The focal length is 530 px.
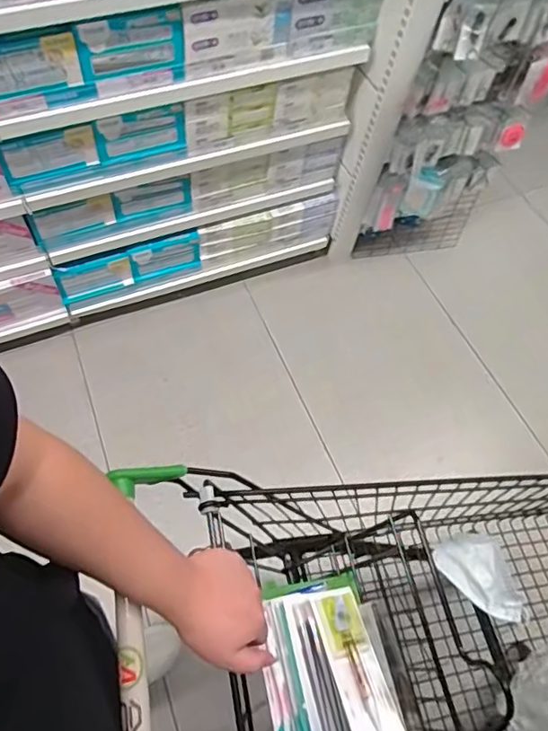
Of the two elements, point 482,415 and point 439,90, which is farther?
point 482,415

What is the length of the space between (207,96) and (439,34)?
53.9 cm

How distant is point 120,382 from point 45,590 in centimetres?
105.1

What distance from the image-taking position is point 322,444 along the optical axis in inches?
60.68

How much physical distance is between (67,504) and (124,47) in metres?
0.880

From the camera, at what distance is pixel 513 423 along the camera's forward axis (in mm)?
1422

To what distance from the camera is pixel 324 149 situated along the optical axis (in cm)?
140.4

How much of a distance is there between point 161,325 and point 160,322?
1.0cm

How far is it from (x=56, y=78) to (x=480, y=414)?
4.160 feet

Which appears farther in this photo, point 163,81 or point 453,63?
point 453,63

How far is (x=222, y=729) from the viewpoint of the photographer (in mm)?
1258

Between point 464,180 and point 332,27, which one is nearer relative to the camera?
point 332,27

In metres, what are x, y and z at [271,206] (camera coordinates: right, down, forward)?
(-0.011, -0.467, 1.487)

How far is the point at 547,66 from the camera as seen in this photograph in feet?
4.159

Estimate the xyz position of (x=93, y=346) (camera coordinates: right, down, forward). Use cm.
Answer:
(-53.7, -6.8, 153.5)

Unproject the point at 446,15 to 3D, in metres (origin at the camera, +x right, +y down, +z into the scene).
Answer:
(0.371, -0.765, 1.089)

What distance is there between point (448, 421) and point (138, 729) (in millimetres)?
1133

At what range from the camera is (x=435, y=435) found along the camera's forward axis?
4.891 ft

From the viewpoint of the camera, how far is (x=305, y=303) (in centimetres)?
170.7

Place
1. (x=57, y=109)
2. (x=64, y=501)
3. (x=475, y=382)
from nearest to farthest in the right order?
1. (x=64, y=501)
2. (x=57, y=109)
3. (x=475, y=382)

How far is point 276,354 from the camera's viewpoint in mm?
1551

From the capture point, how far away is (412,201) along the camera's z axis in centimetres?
152.9

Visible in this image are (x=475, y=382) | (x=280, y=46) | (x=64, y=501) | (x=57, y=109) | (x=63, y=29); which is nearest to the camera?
(x=64, y=501)
